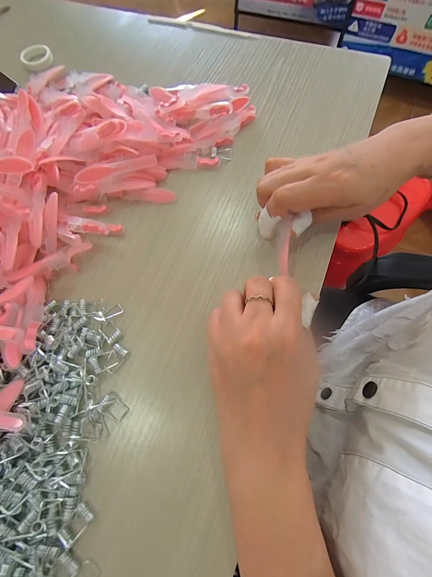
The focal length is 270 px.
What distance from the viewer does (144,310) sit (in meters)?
0.244

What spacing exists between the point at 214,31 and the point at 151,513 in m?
0.547

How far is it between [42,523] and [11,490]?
32 mm

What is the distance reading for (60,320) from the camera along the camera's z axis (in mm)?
238

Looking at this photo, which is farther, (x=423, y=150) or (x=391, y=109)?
(x=391, y=109)

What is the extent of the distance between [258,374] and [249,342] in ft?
0.066

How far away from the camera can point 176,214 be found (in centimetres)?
27.9

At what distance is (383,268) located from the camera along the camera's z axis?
1.239 feet

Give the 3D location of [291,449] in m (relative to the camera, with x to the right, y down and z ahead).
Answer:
(0.047, 0.101, 0.169)

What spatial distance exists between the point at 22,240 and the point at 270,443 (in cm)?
26.9

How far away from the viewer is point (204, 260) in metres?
0.259

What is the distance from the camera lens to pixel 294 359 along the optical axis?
17.2 centimetres

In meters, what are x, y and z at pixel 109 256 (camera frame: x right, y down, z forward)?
(-0.106, -0.032, 0.267)

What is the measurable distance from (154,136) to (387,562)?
365 mm

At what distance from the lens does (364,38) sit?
1.139 m

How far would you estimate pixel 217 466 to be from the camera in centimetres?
20.1

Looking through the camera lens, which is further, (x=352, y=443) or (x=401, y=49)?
(x=401, y=49)

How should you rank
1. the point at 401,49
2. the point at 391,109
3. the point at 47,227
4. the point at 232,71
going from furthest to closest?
the point at 391,109, the point at 401,49, the point at 232,71, the point at 47,227

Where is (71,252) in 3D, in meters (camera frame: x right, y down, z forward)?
(-0.135, -0.034, 0.253)

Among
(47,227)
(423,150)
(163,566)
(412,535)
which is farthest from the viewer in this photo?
(47,227)

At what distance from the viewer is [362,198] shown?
20.5 cm

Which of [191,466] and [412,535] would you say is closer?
[412,535]

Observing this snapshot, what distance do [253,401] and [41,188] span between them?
0.890ft
